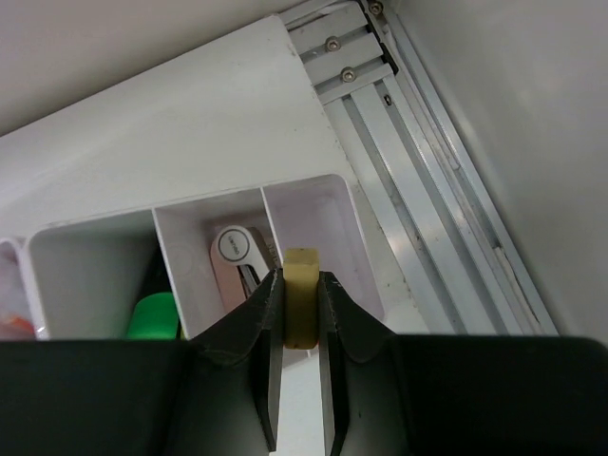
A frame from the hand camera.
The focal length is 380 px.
[request] Determine whether the spot at pixel (102,370) is positioned at a distance of less than 0.53 in from the camera. (yes/no)
[reply] no
[request] From the camera, how far is the spot at pixel (520,28) (inches)? Roughly is fine.
[reply] 9 in
[request] Is the spot at pixel (377,238) more distant from the camera than 8 in? (yes/no)
[reply] yes
[request] Which object, the spot at pixel (230,127) or the spot at pixel (137,318), has more distance to the camera?
[reply] the spot at pixel (230,127)
[request] Is the distance from the camera to the spot at pixel (264,310) smaller than the distance from the camera to the spot at pixel (356,184)? (yes/no)
[reply] yes
